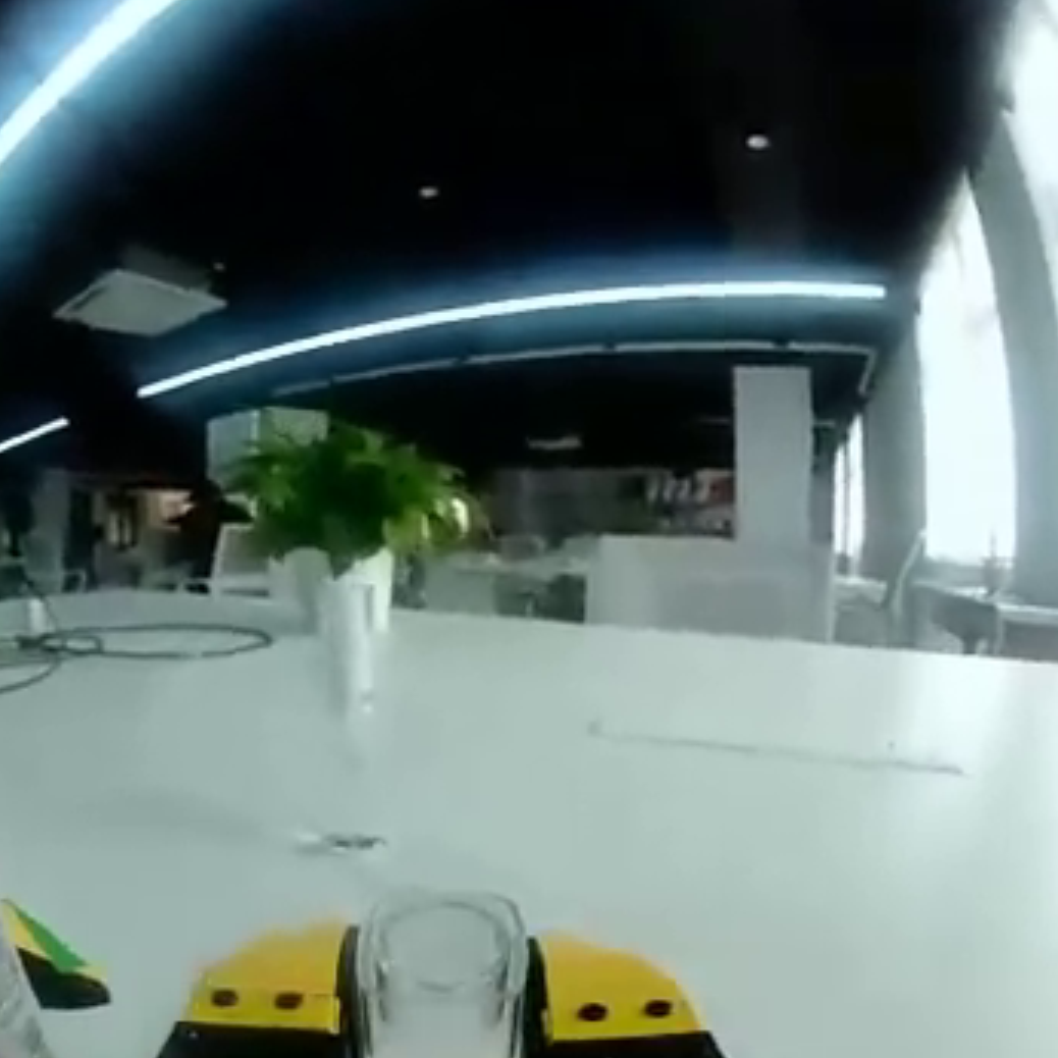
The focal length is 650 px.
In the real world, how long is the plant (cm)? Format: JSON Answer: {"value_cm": 28.4}
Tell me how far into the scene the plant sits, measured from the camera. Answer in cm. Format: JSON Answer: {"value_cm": 84.3}
